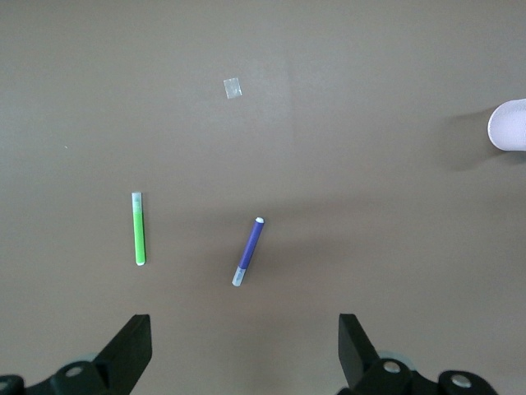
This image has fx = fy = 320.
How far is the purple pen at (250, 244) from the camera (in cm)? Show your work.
Real size ≈ 13.8 cm
Edges: (235, 285), (261, 217)
Size in pixels = sqrt((261 - 235)^2 + (285 - 217)^2) = 73 px
Distance from the camera = focal length * real size / size in pixels = 320 * 13.8 / 73 = 60.5 cm
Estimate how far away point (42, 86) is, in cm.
52.9
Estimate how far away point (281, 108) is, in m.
0.528
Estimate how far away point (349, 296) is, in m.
0.588
